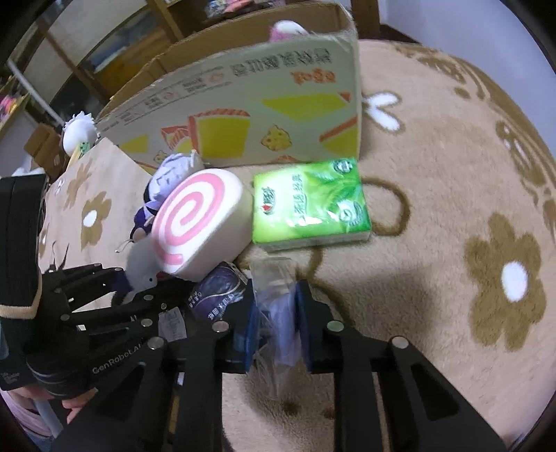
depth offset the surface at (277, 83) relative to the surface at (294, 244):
-35 mm
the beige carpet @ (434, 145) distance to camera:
144 mm
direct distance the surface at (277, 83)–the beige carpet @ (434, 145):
148 mm
